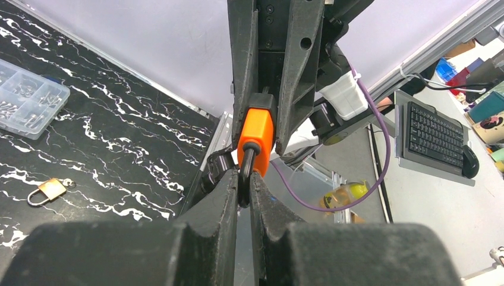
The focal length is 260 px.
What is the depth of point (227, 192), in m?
0.10
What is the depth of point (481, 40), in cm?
55.2
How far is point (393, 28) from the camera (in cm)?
59.7
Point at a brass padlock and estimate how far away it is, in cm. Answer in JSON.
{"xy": [53, 187], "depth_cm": 49.2}
